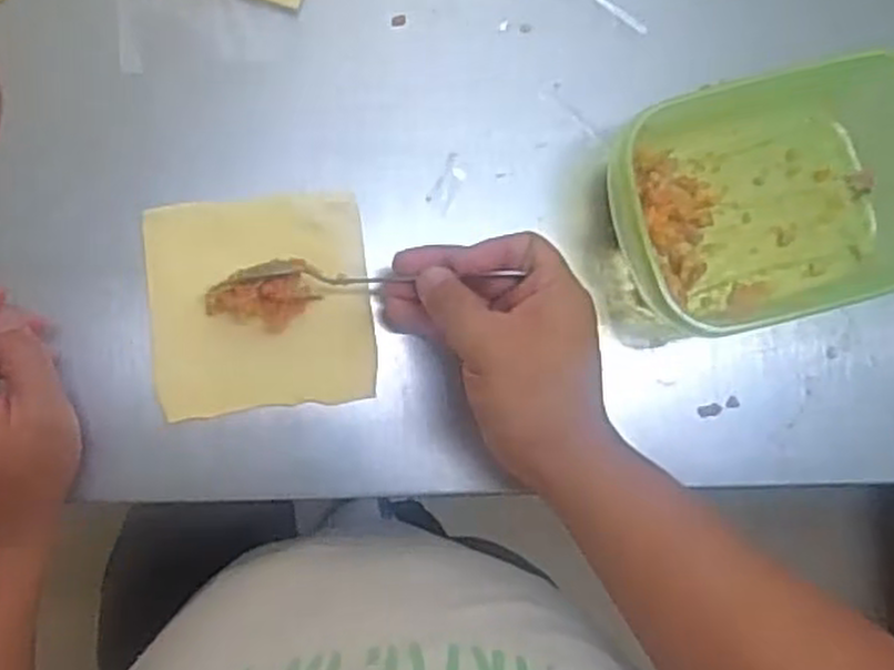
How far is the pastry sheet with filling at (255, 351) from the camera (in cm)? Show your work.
Edge pixels: (147, 308), (372, 308)
Real size: about 12.7 cm
Size in pixels = 372 - 147 = 225 px
Focal length: about 850 px
Depth = focal length * real size / size in pixels = 850 * 12.7 / 225 = 48.0 cm
